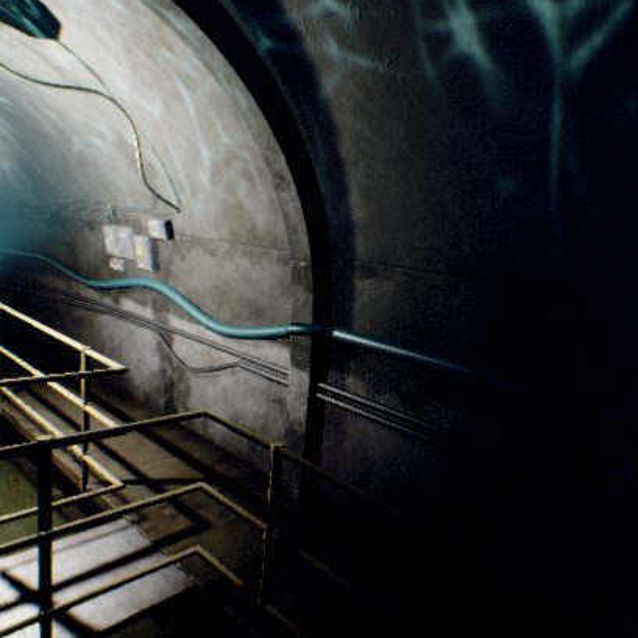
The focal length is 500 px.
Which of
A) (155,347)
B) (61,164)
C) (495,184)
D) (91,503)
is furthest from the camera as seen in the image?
(61,164)

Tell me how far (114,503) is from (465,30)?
428 cm

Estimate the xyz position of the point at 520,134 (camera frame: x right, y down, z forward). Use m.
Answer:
(1.08, -0.97, 2.60)

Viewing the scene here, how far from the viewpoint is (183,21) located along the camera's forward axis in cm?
310

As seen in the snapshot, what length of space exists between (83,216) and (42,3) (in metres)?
3.73

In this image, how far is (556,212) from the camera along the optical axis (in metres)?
2.69

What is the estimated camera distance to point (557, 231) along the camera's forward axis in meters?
2.73

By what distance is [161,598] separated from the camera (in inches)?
129

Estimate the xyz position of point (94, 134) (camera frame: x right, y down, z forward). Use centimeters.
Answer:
(-243, -200, 594)

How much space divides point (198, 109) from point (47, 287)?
5244 millimetres

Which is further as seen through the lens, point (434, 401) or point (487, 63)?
point (434, 401)

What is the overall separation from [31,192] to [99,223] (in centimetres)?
158

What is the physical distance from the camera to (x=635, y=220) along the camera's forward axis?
2.41 meters

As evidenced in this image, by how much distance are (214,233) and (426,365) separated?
112 inches

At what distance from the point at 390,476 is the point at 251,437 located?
156 centimetres

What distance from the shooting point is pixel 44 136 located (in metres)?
6.83

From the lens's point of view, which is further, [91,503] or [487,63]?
[91,503]

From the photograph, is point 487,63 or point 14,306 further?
point 14,306

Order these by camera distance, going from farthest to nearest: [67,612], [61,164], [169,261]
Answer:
[61,164]
[169,261]
[67,612]

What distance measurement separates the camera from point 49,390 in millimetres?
7034

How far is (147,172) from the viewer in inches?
225

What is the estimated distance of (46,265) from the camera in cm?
833

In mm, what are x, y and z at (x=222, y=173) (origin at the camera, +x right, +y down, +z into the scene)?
(-848, -1301, 4745)
